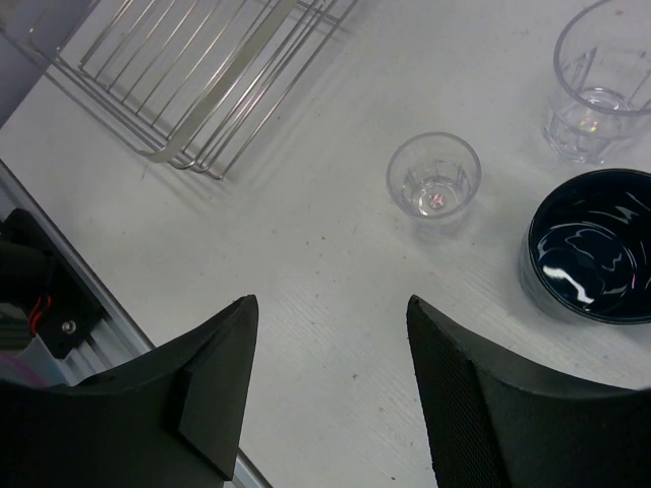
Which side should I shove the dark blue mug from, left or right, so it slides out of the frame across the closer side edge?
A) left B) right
A)
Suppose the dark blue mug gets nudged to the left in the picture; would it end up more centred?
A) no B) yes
B)
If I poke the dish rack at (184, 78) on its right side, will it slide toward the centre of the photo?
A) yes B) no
B)
